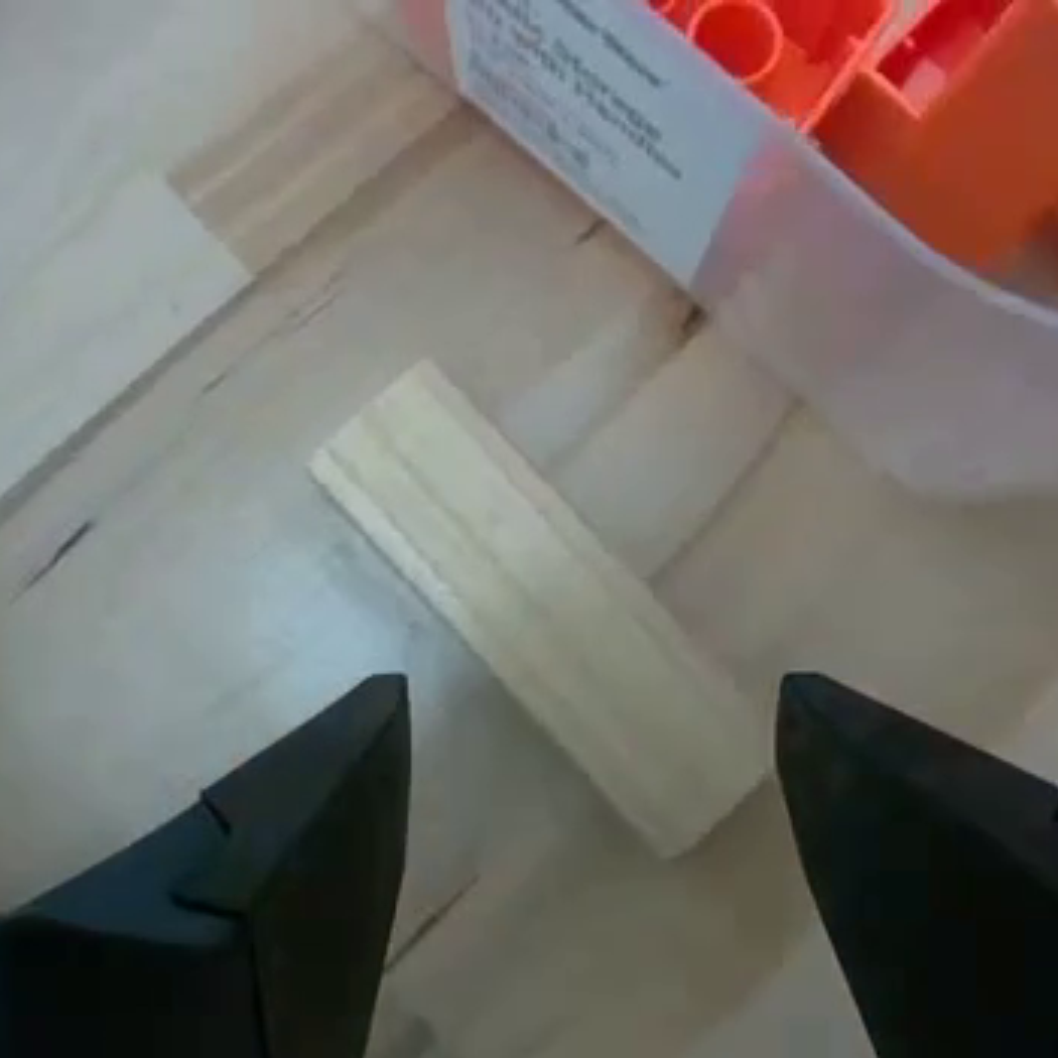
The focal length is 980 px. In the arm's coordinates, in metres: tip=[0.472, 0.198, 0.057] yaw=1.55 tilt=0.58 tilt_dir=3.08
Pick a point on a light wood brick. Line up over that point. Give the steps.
Light wood brick: pixel (548, 642)
Spot straight below the gripper: (570, 736)
Gap right in the picture ≈ -0.003 m
Gap up in the picture ≈ 0.013 m
Picture right, in the arm's axes = (cos(yaw), sin(yaw)) = (cos(1.55), sin(1.55)) = (0.021, 1.000)
Picture up, in the arm's axes = (-sin(yaw), cos(yaw)) = (-1.000, 0.021)
Move = gap right × picture right + gap up × picture up = -0.003 × (0.021, 1.000) + 0.013 × (-1.000, 0.021) = (-0.013, -0.003) m
Goal = tip + move = (0.472, 0.198) + (-0.013, -0.003) = (0.459, 0.195) m
Length of the move = √((-0.013)² + (-0.003)²) = 0.013 m
Lined up already (within 0.02 m)? 0.013 < 0.02, so yes
